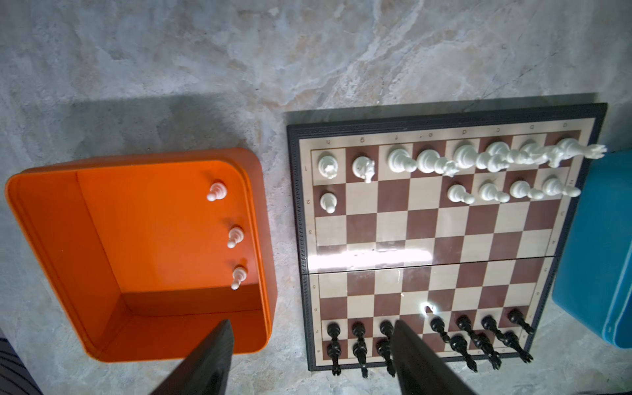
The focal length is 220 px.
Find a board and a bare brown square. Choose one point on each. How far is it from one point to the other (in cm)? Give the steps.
Board: at (413, 257), depth ≈ 23.9 cm
Bare brown square: at (363, 223), depth ≈ 22.5 cm
Difference in the image plane ≈ 6.8 cm
Depth difference = 23.9 - 22.5 = 1.4 cm
Total distance = √(difference in the image plane² + depth difference²) = √(6.8² + 1.4²) = 6.9 cm
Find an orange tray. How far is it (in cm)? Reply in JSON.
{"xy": [126, 232], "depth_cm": 23.8}
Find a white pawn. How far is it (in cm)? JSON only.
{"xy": [457, 194], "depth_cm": 21.0}
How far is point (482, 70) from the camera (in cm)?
19.9
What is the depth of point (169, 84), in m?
0.197
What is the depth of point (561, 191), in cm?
20.6
